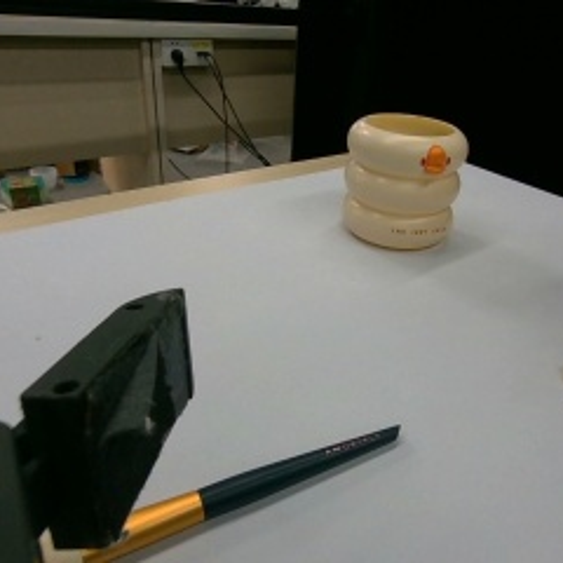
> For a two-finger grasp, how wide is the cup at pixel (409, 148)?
9.5cm.
